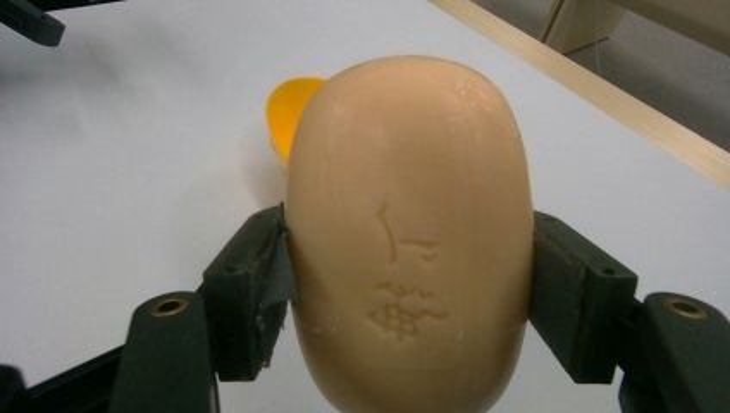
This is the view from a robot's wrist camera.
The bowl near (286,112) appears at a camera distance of 270 mm.
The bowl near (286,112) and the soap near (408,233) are 218 mm apart.
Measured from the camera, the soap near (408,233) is 75 mm away.
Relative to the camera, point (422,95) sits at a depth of 76 mm.
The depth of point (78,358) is 196 mm.
